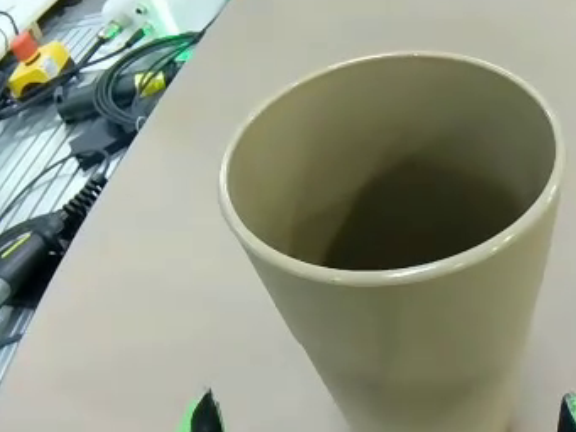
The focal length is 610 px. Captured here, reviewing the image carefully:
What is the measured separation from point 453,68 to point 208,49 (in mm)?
414

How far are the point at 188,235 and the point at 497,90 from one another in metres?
0.251

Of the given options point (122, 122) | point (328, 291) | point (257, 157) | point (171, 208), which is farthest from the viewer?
point (122, 122)

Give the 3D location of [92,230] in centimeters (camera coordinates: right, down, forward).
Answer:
(-13.4, 0.9, 40.5)

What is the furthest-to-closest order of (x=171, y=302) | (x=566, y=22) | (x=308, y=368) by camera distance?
(x=566, y=22), (x=171, y=302), (x=308, y=368)

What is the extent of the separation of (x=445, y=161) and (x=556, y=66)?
27.7 centimetres

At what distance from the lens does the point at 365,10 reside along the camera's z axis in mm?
531

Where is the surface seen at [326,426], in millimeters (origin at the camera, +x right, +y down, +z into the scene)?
(16, 95, 265)

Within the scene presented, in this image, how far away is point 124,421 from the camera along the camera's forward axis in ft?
0.965

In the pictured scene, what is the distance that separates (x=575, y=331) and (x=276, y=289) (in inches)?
7.32

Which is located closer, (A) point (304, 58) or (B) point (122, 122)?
(A) point (304, 58)

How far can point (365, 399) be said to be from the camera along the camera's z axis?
0.554 ft

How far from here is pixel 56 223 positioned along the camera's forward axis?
0.594 metres

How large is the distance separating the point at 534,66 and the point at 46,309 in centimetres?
37.6

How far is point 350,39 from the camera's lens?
0.499m

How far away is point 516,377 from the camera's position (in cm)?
18.3

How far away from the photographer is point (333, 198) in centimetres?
19.9

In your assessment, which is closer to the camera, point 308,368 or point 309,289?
point 309,289

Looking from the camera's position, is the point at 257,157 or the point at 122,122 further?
the point at 122,122

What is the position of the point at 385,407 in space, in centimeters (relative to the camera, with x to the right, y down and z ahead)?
(2.7, 5.5, 16.9)

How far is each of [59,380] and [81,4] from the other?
322.8 centimetres

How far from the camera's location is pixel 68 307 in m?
0.359

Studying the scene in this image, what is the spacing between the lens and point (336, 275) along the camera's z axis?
0.123 meters
